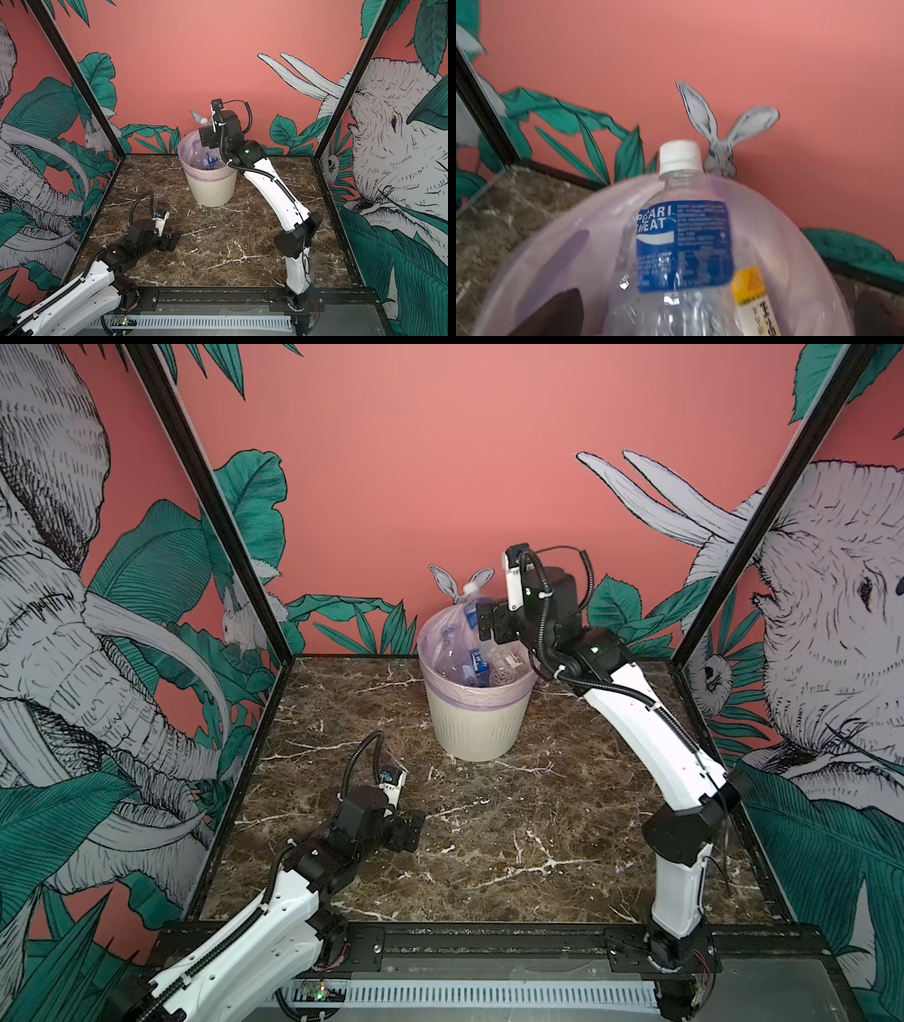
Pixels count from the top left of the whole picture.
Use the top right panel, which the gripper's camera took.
<question>lateral/vertical alignment correction for the yellow-labelled bottle located at column 756, row 320
I need it in inches.</question>
<answer>Right by 1.6 inches / down by 6.7 inches.</answer>
<question>Estimate how far the lilac liner located at column 579, row 237 sits to the left or right of the gripper tips. I need it in inches.</question>
<answer>Left by 4.7 inches.</answer>
<question>What is the remaining forward travel for the fingers to reach the yellow-labelled bottle located at column 756, row 320 (inches)?</question>
<answer>Around 4.2 inches.</answer>
<question>What is the forward (approach-axis) distance from the jaw tips to the lilac liner located at column 579, row 237 (inches)?</question>
<answer>Around 5.2 inches.</answer>
